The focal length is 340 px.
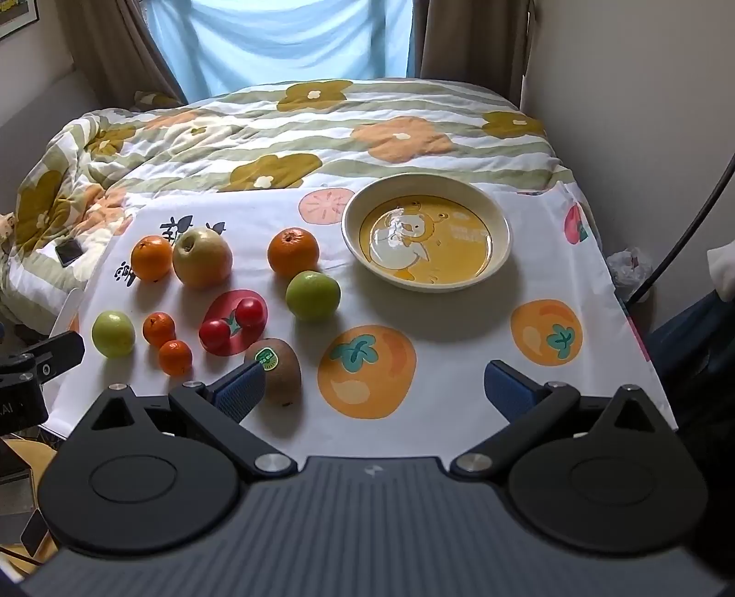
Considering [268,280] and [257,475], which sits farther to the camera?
[268,280]

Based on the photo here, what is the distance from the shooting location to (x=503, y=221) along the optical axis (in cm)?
39.9

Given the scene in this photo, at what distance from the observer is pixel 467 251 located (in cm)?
40.2

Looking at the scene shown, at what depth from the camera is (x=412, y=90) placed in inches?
45.05

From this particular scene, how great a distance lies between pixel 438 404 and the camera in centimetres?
29.5

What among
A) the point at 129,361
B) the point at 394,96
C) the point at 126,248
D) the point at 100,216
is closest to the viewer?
the point at 129,361

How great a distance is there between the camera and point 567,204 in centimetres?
43.7

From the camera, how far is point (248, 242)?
0.429m

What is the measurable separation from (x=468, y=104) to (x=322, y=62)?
80.6cm

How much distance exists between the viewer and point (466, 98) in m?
1.134

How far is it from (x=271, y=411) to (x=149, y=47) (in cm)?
184.4

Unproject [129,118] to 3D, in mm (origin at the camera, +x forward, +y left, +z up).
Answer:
(1140, 1110, 758)

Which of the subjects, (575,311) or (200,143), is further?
(200,143)

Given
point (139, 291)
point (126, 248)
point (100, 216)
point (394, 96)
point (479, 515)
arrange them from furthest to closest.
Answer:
point (394, 96)
point (100, 216)
point (126, 248)
point (139, 291)
point (479, 515)

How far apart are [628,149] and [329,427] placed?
103.0 cm

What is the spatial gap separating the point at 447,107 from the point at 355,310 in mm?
1004

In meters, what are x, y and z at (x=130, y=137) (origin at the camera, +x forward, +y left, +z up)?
(1.016, 0.959, 0.582)

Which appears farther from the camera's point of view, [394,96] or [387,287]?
[394,96]

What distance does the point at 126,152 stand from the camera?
3.168ft

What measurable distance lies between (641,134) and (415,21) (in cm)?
109.4

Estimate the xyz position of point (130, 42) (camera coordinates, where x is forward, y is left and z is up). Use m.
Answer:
(1.050, 1.201, 1.200)

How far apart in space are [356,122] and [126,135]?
94.5 cm

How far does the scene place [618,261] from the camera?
761mm
